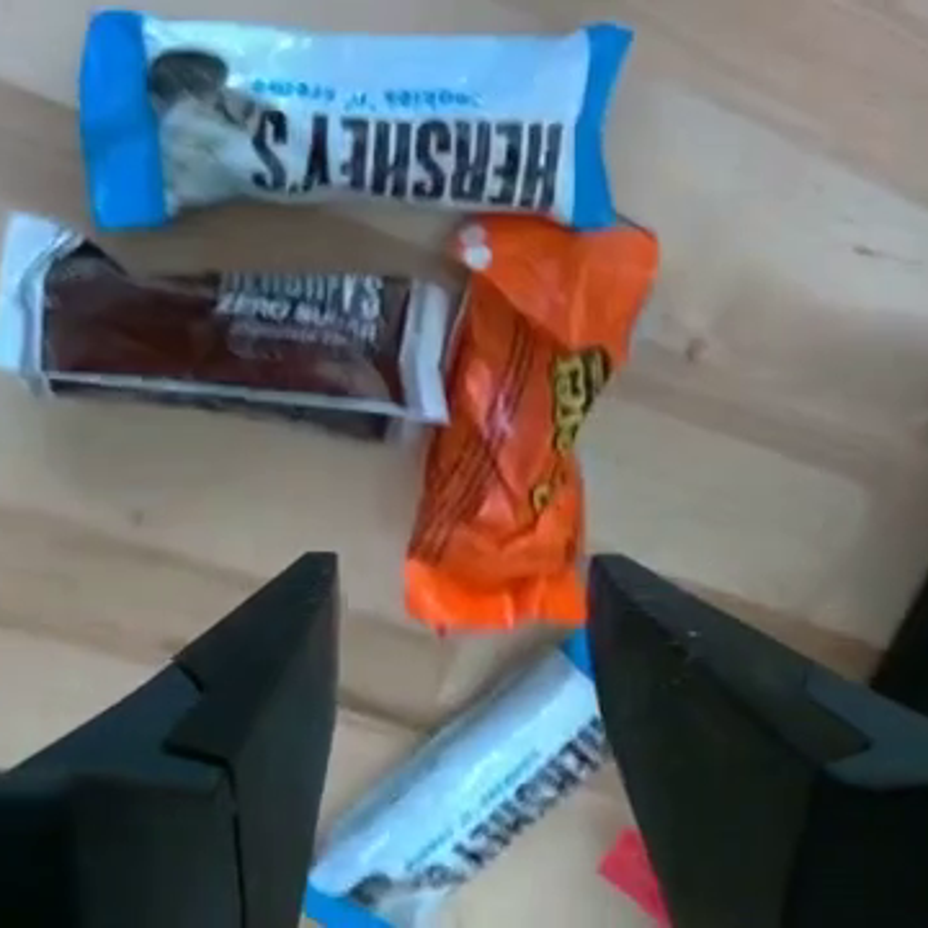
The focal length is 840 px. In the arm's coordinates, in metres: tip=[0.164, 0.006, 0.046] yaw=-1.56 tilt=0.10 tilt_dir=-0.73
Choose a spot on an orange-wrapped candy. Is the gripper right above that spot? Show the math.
Orange-wrapped candy: at (560, 282)
Spot straight below the gripper: (451, 503)
Gap right in the picture: about 0.019 m
Gap up in the picture: about 0.037 m
Picture right, in the arm's axes = (cos(yaw), sin(yaw)) = (cos(-1.56), sin(-1.56)) = (0.011, -1.000)
Picture up, in the arm's axes = (-sin(yaw), cos(yaw)) = (1.000, 0.011)
Move = gap right * picture right + gap up * picture up = 0.019 * (0.011, -1.000) + 0.037 * (1.000, 0.011) = (0.037, -0.019) m
New position = tip + move = (0.164, 0.006) + (0.037, -0.019) = (0.201, -0.013) m
Distance to move = sqrt(0.037^2 + (-0.019)^2) = 0.042 m
Lined up (within 0.02 m)? 0.042 >= 0.02, so no
